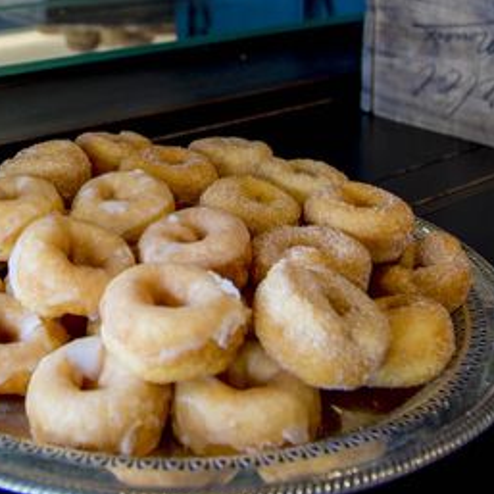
For my lab report, what is the width of the glazed donut at column 172, row 321, in inches? Answer in JSON.
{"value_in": 2.8}
